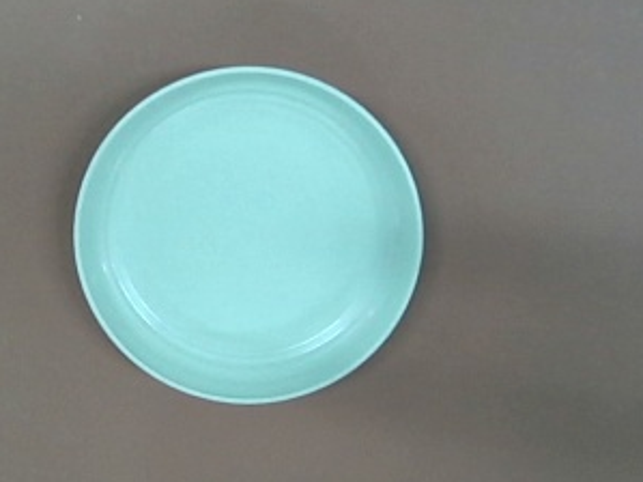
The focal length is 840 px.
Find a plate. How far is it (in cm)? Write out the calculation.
Pixel: (248, 216)
Opposite edges: (127, 356), (369, 114)
Span in pixels = √((369 − 127)² + (356 − 114)²) = 342 px
True span ≈ 20.3 cm
Depth = focal length × true span ÷ span in pixels = 840 × 20.3 ÷ 342 = 49.9 cm
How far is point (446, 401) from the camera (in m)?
0.527
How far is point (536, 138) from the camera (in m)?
0.481
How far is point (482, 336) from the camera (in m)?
0.514
